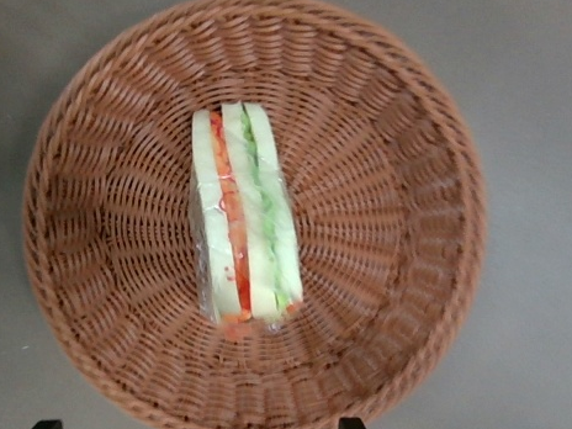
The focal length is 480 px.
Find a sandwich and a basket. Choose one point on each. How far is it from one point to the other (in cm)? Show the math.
Sandwich: at (245, 217), depth ≈ 25.9 cm
Basket: at (117, 340), depth ≈ 33.5 cm
Gap across the image ≈ 12.5 cm
Depth gap = 33.5 − 25.9 = 7.6 cm
Distance = √(gap across the image² + depth gap²) = √(12.5² + 7.6²) = 14.6 cm
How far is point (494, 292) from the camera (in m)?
0.36
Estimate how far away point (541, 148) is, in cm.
34.9
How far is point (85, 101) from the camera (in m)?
0.29
